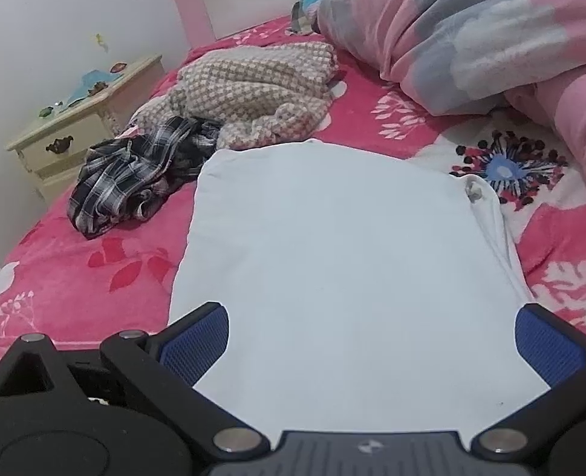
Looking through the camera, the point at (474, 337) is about 24.0 centimeters away.
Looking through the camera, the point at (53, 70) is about 158.8 centimeters away.
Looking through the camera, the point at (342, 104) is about 63.7 centimeters away.
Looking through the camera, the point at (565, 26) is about 24.5 centimeters away.
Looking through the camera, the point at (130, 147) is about 63.5 centimeters away.
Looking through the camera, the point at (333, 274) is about 34.1 centimeters away.
